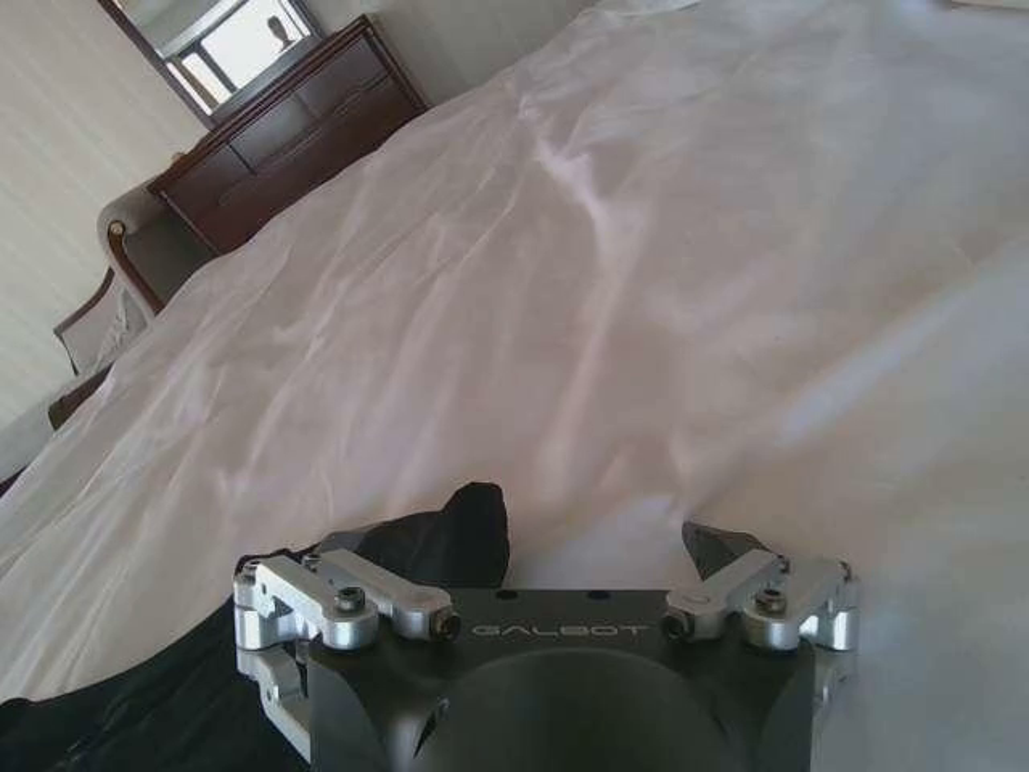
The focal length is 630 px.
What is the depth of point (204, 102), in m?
2.850
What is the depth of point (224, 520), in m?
0.392
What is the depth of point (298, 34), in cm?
278.0
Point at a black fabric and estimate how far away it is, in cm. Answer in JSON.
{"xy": [180, 711], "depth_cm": 27.8}
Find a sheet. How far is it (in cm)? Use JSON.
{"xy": [695, 269], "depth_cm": 30.0}
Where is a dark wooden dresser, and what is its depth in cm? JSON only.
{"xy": [338, 105], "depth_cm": 253.7}
